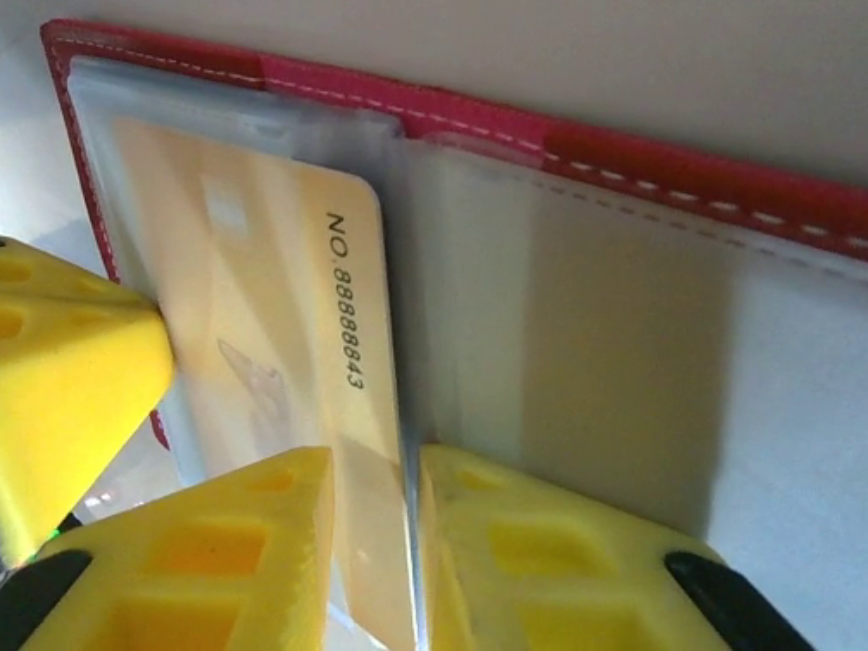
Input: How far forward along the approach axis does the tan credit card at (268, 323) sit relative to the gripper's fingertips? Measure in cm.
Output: 1.2 cm
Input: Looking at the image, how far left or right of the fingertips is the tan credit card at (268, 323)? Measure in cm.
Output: Left 1.6 cm
